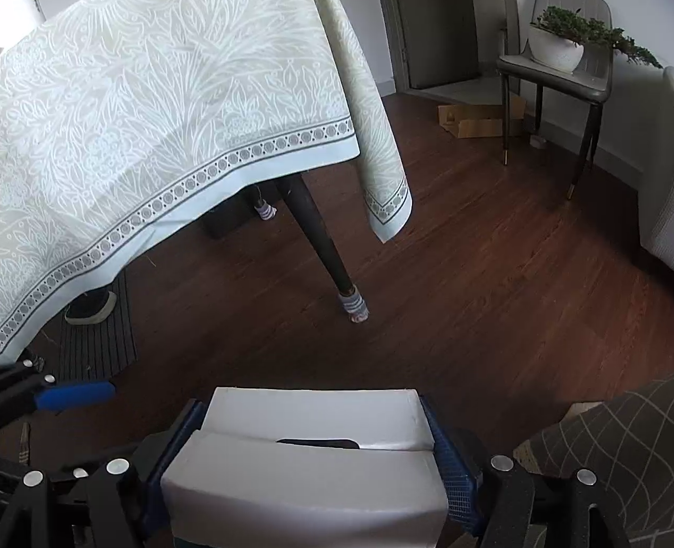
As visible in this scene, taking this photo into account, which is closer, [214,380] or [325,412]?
[325,412]

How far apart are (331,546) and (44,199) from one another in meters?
0.342

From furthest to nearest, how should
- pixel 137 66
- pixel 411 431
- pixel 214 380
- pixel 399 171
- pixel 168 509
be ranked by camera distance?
pixel 214 380, pixel 399 171, pixel 137 66, pixel 411 431, pixel 168 509

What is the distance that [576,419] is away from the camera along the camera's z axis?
0.297 meters

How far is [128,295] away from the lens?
0.962m

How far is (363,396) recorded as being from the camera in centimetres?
11.0

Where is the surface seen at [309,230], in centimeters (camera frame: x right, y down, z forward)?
(-4.7, -7.6, 56.0)

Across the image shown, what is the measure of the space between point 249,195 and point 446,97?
1498 mm

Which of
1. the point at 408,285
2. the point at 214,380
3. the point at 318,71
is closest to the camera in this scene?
the point at 318,71

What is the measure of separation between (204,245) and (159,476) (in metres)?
1.092

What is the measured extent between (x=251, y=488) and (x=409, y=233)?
2.950 ft

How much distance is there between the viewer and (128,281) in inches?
40.19

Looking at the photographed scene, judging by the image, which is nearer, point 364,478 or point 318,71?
point 364,478

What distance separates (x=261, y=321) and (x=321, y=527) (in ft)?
2.467

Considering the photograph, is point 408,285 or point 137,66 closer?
point 137,66

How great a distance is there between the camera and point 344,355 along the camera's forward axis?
68.5 cm

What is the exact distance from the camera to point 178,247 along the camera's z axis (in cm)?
108.7

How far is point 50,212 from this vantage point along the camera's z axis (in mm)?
216

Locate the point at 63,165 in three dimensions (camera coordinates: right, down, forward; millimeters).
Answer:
(-244, -110, 205)

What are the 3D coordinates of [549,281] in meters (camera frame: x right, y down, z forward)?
(0.561, 0.001, 0.722)

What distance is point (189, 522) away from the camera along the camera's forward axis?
0.199 feet

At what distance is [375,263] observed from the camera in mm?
858

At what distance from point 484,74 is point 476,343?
2.532 metres
